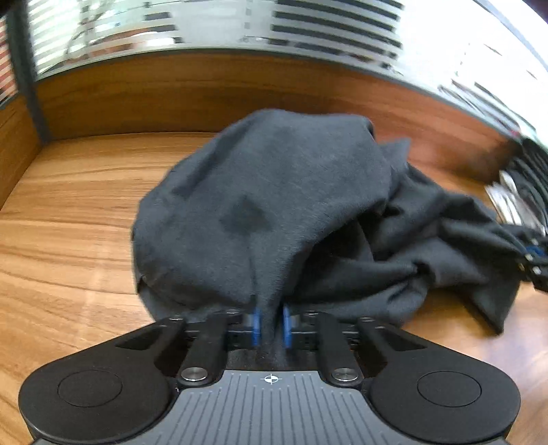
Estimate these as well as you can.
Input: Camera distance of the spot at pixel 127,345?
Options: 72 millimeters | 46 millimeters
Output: 72 millimeters
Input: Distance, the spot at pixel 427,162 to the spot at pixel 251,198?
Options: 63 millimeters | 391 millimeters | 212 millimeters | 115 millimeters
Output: 391 millimeters
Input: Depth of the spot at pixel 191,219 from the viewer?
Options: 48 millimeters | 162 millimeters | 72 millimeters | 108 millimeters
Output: 162 millimeters
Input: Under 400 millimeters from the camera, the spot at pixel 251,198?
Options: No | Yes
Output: Yes
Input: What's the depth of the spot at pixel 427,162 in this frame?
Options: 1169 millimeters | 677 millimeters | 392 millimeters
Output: 392 millimeters
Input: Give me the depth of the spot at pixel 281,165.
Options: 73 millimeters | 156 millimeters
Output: 156 millimeters
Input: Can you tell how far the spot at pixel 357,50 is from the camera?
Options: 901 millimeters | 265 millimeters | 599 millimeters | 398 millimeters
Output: 265 millimeters
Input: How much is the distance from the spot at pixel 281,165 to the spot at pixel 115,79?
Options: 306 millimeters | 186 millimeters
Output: 306 millimeters
